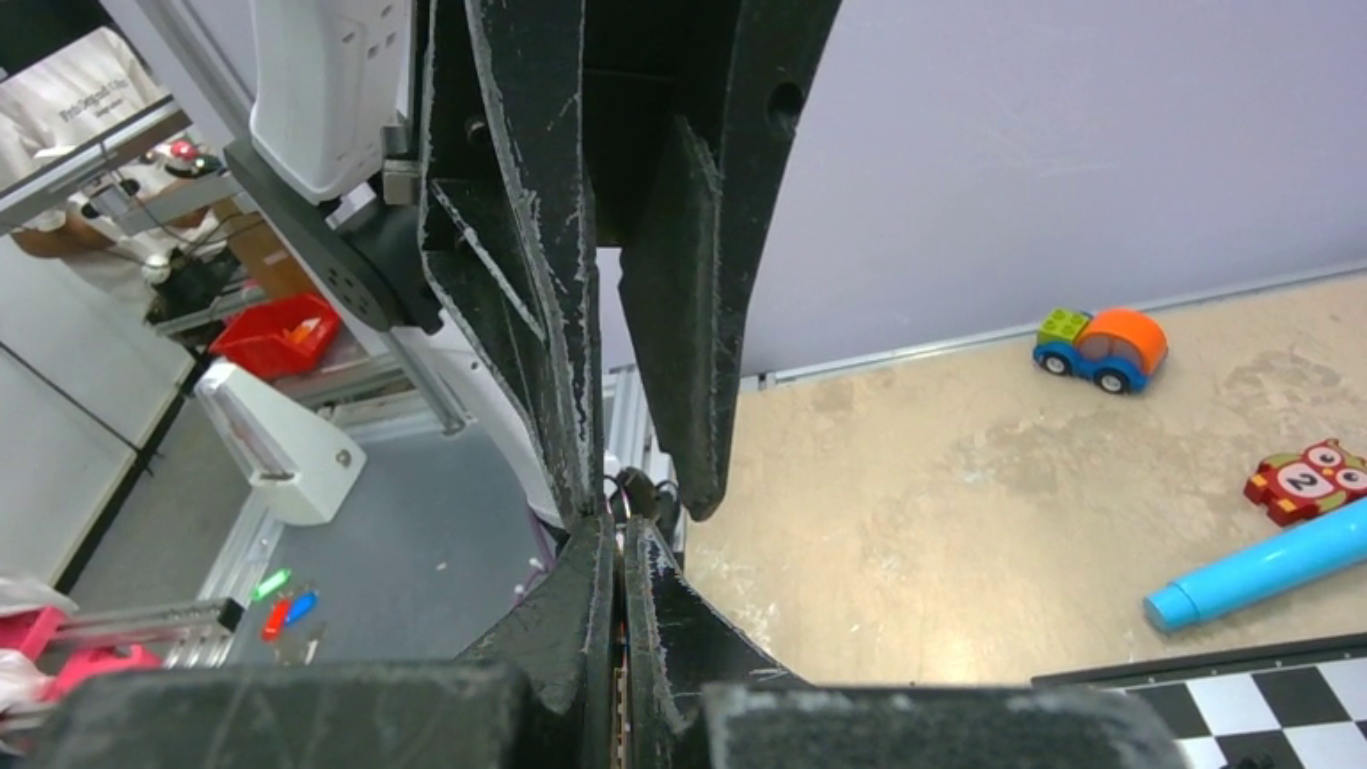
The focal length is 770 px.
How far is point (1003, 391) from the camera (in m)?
0.707
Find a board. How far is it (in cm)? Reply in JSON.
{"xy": [1270, 700], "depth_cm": 45.9}
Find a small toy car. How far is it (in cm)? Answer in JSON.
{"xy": [1103, 347], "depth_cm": 65.3}
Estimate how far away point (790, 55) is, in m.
0.136
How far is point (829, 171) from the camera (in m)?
0.708
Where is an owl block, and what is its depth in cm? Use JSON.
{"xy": [1307, 483], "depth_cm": 53.8}
